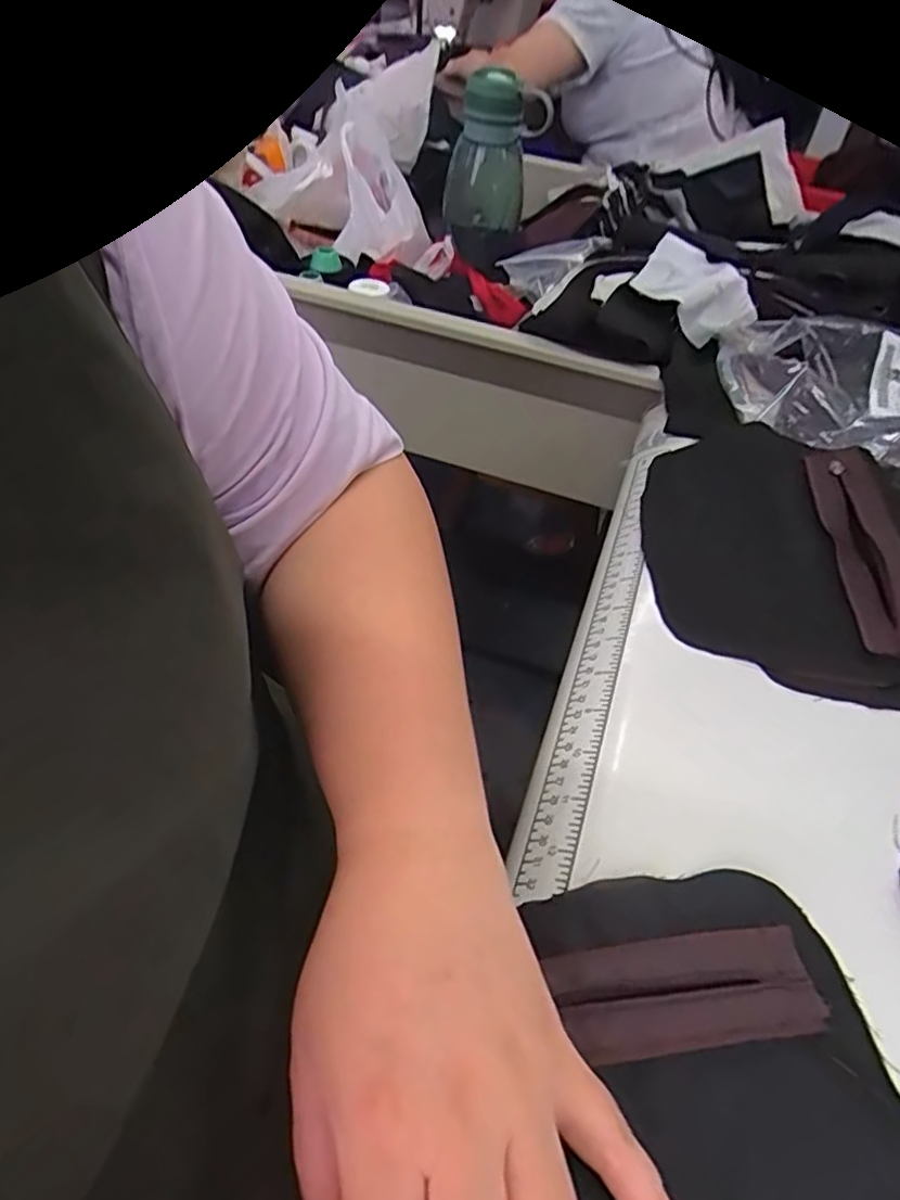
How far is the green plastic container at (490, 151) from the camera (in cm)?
75.7
